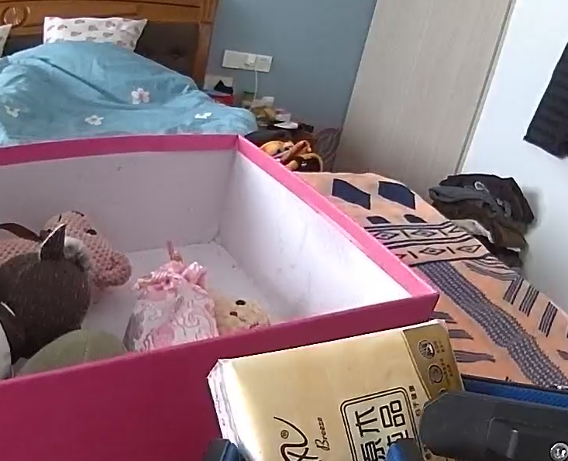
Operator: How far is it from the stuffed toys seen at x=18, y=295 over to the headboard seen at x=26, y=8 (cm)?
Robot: 201.3 centimeters
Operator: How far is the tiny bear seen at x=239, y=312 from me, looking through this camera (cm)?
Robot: 29.8 centimeters
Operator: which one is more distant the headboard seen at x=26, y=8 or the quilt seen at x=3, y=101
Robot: the headboard
